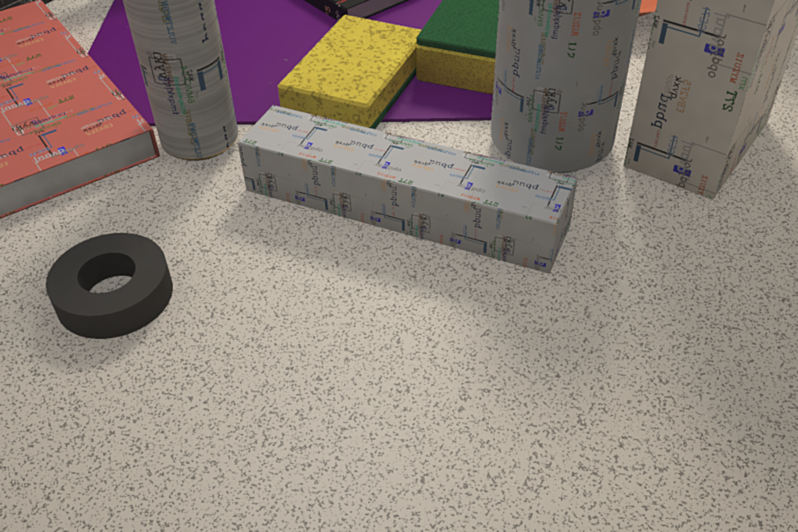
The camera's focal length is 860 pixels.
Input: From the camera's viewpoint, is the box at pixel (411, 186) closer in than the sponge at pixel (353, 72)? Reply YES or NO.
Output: YES
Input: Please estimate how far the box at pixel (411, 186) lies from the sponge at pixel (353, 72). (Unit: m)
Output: 0.15 meters
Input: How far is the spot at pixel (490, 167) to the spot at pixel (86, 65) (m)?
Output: 0.32 meters
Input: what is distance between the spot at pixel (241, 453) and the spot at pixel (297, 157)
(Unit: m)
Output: 0.19 meters
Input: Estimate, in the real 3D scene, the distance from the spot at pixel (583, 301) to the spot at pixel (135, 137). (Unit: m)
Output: 0.31 meters
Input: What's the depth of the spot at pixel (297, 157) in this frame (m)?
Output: 0.52 meters
